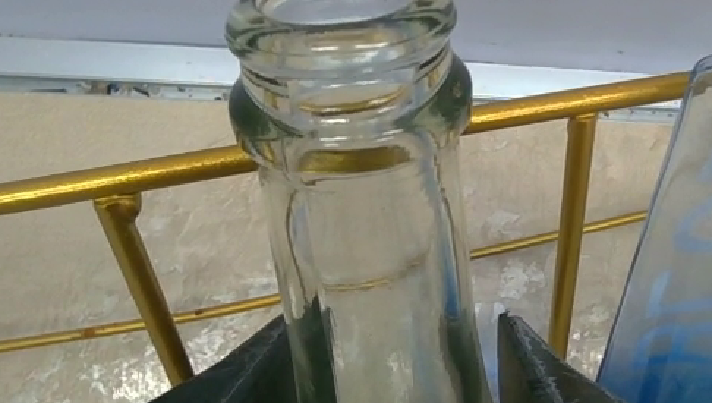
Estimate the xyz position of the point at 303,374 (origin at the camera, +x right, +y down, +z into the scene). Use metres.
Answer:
(-0.010, 0.035, 0.128)

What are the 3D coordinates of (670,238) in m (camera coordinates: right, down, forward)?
(0.058, 0.007, 0.110)

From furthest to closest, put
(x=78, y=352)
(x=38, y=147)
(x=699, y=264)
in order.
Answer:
(x=38, y=147) > (x=78, y=352) > (x=699, y=264)

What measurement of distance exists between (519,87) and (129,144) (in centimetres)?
20.5

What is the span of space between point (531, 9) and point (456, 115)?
0.768 ft

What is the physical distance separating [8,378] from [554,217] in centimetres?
27.0

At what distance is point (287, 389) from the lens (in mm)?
128

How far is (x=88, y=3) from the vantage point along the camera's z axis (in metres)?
0.322

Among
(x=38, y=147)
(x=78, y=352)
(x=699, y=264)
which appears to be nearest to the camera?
(x=699, y=264)

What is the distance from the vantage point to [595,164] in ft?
1.071

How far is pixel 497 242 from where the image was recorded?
0.316 meters

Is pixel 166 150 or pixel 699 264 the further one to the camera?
pixel 166 150

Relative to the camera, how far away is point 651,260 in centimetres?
11.7

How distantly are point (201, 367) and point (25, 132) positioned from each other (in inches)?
5.59

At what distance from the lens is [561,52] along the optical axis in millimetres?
336

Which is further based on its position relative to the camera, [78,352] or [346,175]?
[78,352]

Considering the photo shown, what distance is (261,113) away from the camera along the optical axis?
104 mm

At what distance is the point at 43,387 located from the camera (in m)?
0.300

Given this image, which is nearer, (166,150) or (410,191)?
(410,191)

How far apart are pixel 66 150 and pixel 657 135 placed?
305mm

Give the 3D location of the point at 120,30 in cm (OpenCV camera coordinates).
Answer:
(-11.7, -8.6, 33.8)

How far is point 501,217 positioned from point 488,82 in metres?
0.079

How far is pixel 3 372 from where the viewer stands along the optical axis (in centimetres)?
30.2
